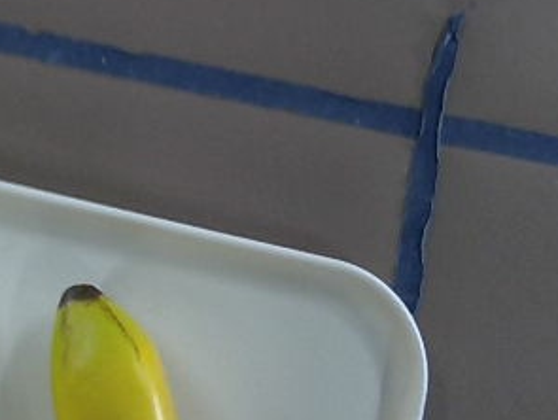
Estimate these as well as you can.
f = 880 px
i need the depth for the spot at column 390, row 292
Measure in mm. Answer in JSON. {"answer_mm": 275}
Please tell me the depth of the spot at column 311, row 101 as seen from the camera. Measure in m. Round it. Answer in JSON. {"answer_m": 0.29}
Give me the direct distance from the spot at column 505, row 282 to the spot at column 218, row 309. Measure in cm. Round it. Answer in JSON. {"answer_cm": 9}
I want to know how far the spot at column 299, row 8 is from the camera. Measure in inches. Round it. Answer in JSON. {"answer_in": 11}
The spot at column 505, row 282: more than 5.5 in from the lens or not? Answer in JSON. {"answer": true}
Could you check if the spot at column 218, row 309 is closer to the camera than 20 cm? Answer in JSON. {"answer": false}
